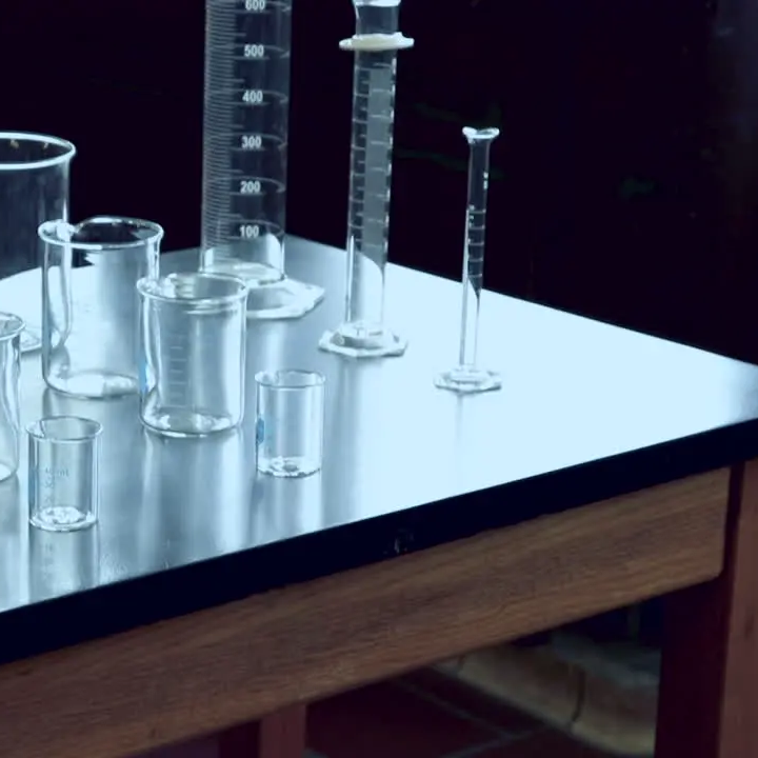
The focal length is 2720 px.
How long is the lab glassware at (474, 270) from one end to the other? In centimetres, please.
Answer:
15.6 cm.
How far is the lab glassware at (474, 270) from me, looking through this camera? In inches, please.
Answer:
63.3 in.
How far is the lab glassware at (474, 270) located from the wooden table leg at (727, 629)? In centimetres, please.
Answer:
26.1 cm.
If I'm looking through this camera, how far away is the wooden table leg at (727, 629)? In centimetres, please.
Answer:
161.2 cm.
